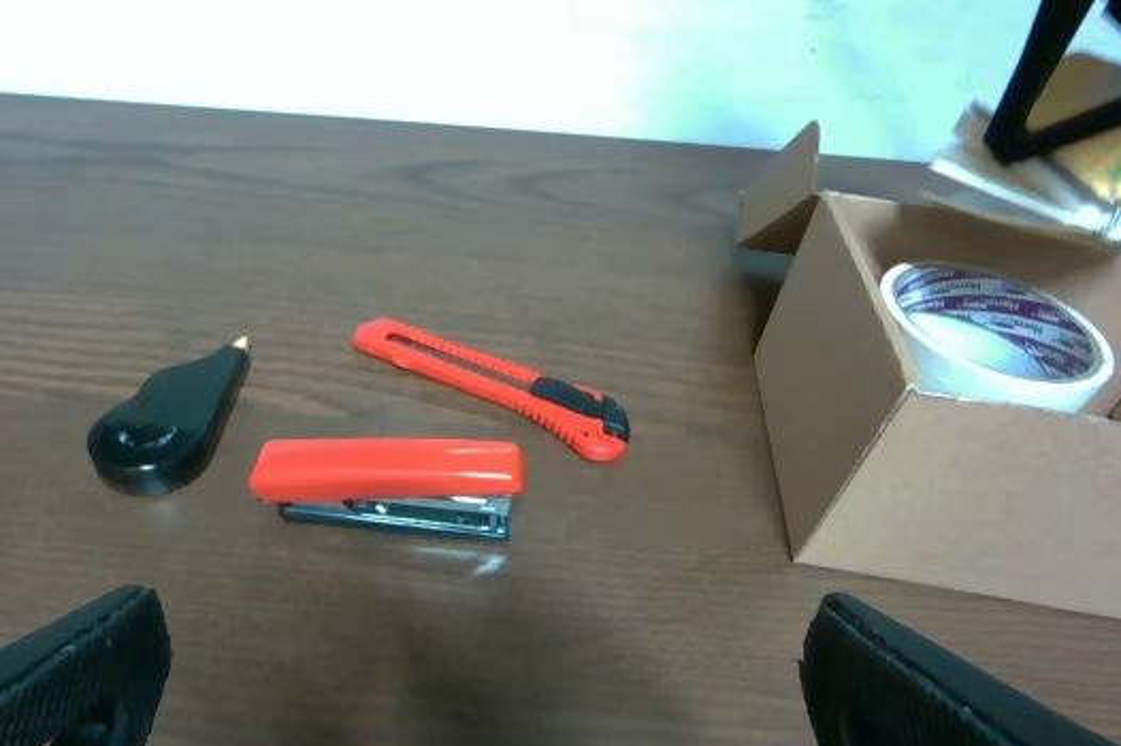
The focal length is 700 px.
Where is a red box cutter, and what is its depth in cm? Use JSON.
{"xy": [574, 412], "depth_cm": 31.9}
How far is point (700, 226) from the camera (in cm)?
48.5
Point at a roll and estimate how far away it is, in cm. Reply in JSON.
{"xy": [1004, 348], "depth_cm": 28.3}
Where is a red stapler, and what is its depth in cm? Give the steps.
Location: (423, 487)
Edge pixels: (255, 470), (516, 492)
Size in pixels = sqrt((516 - 255)^2 + (492 - 470)^2) = 262 px
True size ≈ 9.9 cm
Distance = focal length * true size / size in pixels = 700 * 9.9 / 262 = 26.5 cm
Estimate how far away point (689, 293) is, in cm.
42.2
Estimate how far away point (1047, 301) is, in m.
0.278
